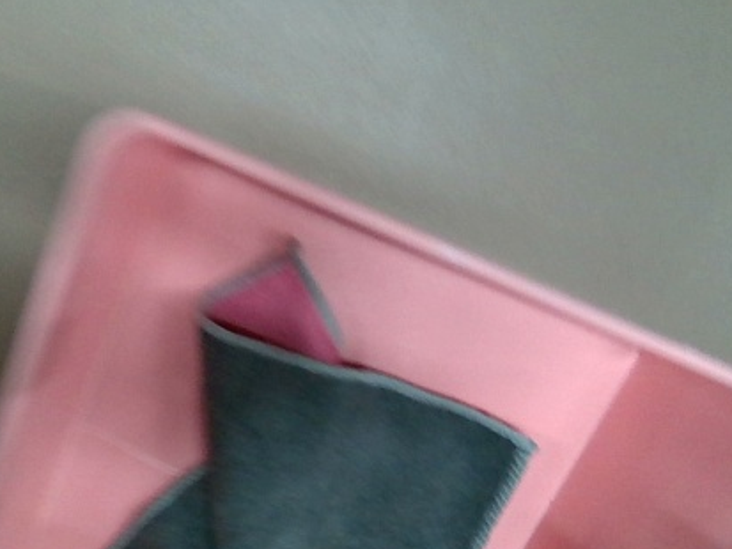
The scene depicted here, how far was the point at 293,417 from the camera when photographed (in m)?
0.289

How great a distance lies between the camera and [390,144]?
28.5 cm

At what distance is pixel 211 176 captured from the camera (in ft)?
0.900

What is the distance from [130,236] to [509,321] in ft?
0.545

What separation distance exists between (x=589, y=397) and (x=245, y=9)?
225 mm

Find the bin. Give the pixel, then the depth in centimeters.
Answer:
[178, 248], 27.8 centimeters

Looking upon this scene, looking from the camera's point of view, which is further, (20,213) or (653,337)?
(653,337)

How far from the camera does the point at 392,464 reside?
30.3cm

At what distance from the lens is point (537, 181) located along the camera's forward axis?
29.8cm

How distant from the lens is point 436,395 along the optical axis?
307mm

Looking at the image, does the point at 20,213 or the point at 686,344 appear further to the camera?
the point at 686,344

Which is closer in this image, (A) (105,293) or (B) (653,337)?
(A) (105,293)

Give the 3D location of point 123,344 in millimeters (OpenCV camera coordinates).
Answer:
(-103, 30, 282)

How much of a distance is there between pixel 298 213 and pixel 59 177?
3.84 inches

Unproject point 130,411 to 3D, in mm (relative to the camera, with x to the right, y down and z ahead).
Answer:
(-103, 60, 288)

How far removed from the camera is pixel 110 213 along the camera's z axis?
9.03 inches

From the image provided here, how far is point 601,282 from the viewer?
1.023 ft

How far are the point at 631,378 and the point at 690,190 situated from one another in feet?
0.281
